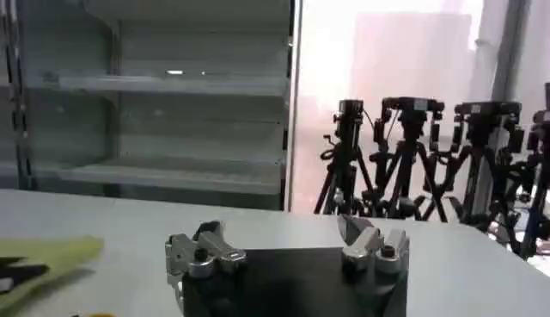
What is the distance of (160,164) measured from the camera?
52.10 inches

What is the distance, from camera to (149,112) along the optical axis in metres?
1.439

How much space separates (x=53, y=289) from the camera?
1.068 feet

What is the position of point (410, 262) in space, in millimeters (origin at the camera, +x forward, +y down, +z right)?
(423, 147, 198)

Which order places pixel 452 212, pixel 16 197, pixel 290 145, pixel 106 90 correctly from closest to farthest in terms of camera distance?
pixel 16 197, pixel 290 145, pixel 106 90, pixel 452 212

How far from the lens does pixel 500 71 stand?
148.0cm

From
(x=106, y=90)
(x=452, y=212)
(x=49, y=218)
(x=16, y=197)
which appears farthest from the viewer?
(x=452, y=212)

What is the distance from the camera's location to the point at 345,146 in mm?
1154

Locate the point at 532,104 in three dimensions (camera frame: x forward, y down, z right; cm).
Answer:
(148.6, -31.2, 134.1)

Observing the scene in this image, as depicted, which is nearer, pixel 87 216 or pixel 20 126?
pixel 87 216

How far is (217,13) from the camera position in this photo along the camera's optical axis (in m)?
1.216

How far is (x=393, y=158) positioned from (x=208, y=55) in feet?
3.248

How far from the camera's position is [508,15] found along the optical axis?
4.711ft

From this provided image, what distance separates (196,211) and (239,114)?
87.4 centimetres

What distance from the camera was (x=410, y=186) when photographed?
4.158 ft

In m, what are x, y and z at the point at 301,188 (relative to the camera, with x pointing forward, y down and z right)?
(1.449, 0.123, 0.116)

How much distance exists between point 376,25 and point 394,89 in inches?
13.28

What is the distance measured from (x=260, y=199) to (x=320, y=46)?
831mm

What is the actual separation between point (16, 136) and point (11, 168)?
5.08 inches

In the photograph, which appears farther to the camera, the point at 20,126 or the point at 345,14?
the point at 345,14

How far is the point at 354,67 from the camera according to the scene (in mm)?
1484

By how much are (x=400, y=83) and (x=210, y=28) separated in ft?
3.318

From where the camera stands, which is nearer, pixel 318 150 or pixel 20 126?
pixel 20 126
